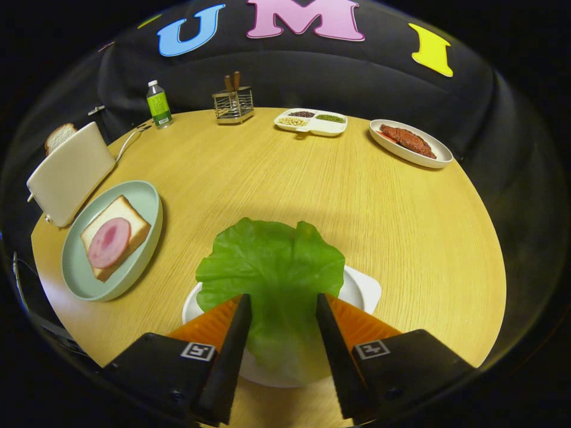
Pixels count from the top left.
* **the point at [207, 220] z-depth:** 0.216 metres
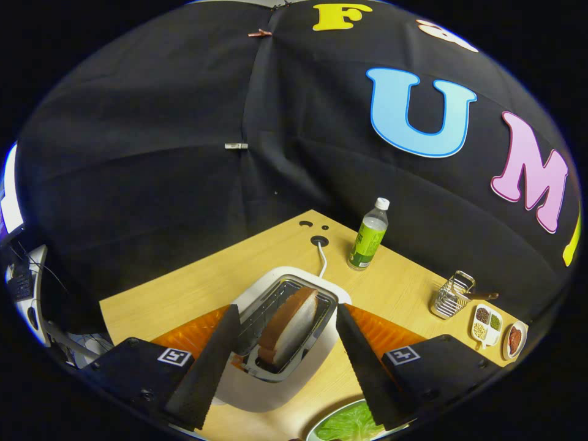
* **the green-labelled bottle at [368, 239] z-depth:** 0.450 metres
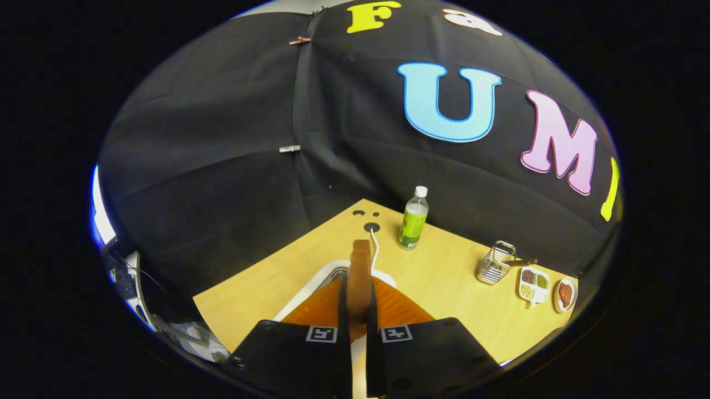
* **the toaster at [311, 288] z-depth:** 0.207 metres
